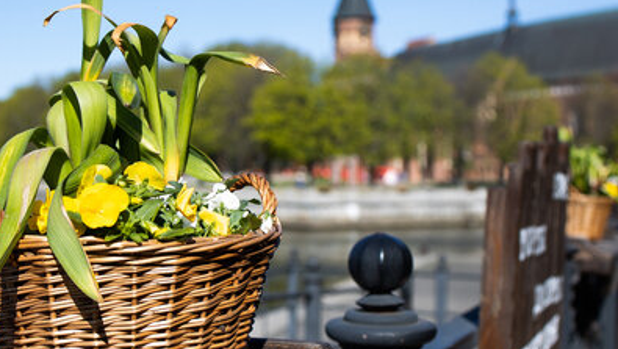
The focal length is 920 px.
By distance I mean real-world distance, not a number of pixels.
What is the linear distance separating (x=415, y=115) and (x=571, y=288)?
59022 millimetres

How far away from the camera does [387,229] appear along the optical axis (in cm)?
4412

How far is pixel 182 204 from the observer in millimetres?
1230

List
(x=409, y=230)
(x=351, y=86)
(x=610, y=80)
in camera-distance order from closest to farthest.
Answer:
(x=409, y=230) → (x=351, y=86) → (x=610, y=80)

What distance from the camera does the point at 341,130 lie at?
184 feet

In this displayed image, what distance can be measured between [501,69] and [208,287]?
66518mm

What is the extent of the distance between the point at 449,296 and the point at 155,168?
1144 cm

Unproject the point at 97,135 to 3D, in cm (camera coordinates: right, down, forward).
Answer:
(-29, -5, 123)

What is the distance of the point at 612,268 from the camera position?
3.72 meters

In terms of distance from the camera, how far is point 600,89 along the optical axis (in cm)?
6979

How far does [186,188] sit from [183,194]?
0.03 meters

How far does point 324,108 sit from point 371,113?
459 cm

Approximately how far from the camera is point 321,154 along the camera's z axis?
188 ft

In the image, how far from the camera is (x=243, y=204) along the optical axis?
1374 mm

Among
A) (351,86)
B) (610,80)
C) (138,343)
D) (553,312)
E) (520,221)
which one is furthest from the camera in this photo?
(610,80)

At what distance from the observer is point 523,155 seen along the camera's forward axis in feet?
7.74

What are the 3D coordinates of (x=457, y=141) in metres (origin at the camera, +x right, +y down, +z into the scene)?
(10.36, -2.28, 65.39)

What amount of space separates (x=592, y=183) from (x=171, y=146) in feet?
11.6

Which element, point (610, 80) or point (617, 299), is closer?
point (617, 299)

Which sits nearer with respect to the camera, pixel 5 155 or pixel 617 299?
pixel 5 155

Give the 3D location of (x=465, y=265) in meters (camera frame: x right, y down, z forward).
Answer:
(2.92, 1.70, 17.39)

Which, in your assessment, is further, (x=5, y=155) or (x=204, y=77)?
(x=204, y=77)

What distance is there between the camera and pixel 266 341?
5.06ft
